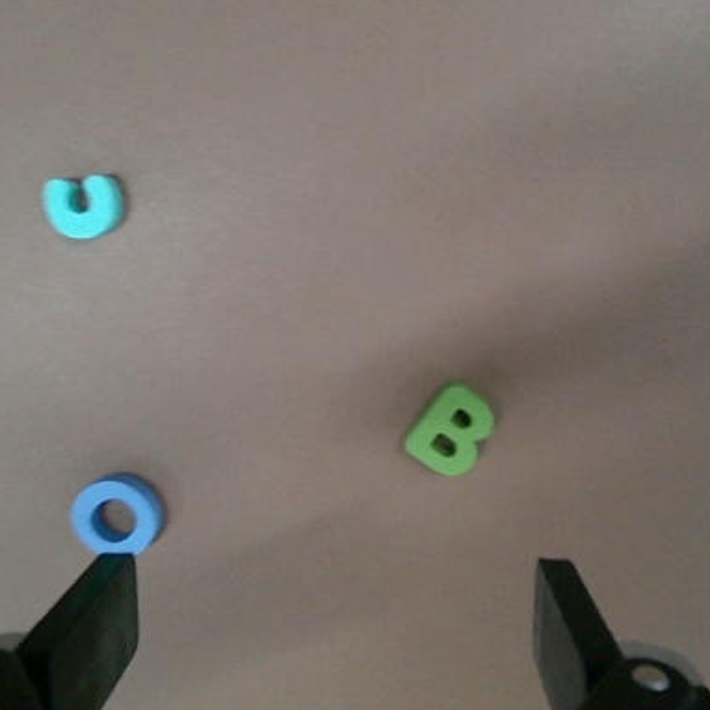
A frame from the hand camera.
Reaching the green P-like letter seen at x=460, y=419 means the fingers travel 2 in to the right, 1 in up and 4 in forward.
